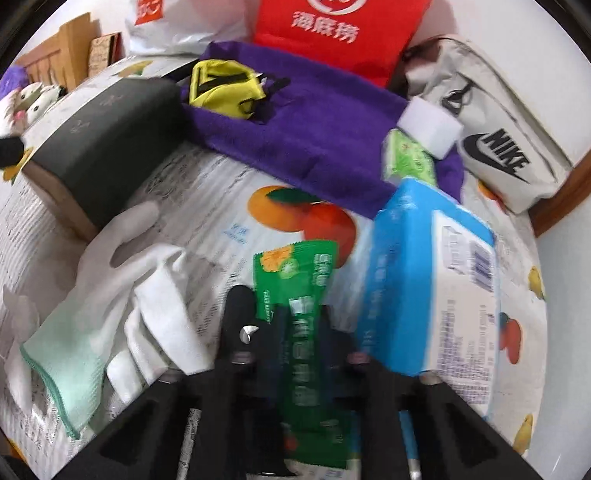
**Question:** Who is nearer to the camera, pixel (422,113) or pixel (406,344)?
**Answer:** pixel (406,344)

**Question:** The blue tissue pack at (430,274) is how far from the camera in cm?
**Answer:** 10.3

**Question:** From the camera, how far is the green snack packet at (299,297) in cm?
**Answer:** 11.9

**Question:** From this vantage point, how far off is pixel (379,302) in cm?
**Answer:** 11.8

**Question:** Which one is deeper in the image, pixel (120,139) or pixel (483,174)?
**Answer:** pixel (483,174)

